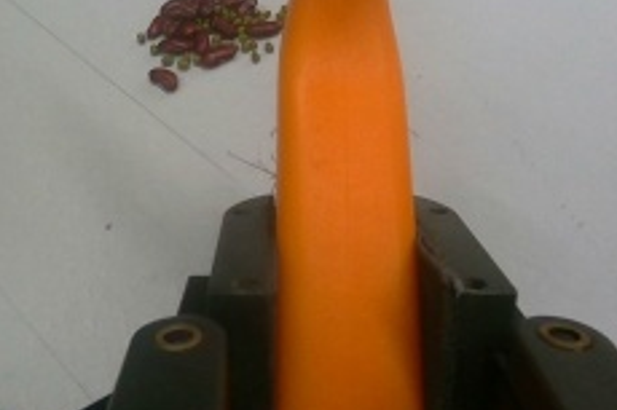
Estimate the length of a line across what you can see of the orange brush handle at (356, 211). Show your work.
Real size ≈ 2.0 cm
Opposite edges: (280, 211), (411, 211)
Apparent size = 411 - 280 = 131 px
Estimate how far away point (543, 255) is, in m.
0.209
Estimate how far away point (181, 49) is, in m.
0.268
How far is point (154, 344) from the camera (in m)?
0.069
